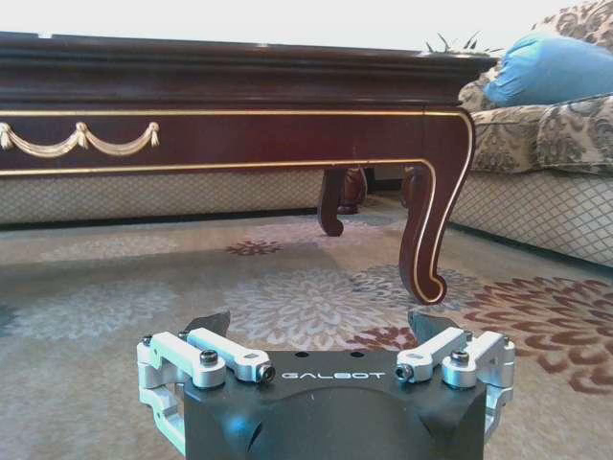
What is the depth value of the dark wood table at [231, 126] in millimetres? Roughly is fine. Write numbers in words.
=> Six hundred fifty millimetres.
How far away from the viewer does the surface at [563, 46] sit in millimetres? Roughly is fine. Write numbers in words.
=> One thousand two hundred twelve millimetres.
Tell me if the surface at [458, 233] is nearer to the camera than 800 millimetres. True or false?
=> False.
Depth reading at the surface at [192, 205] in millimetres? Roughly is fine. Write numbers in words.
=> One thousand eight hundred forty-eight millimetres.
